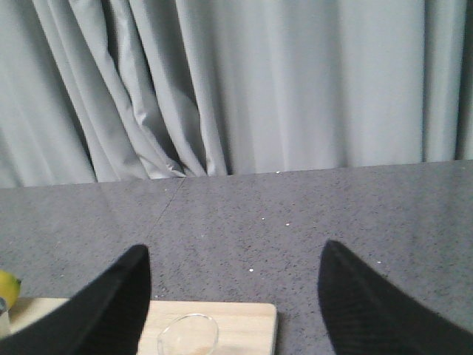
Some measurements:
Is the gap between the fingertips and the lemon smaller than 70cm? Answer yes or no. yes
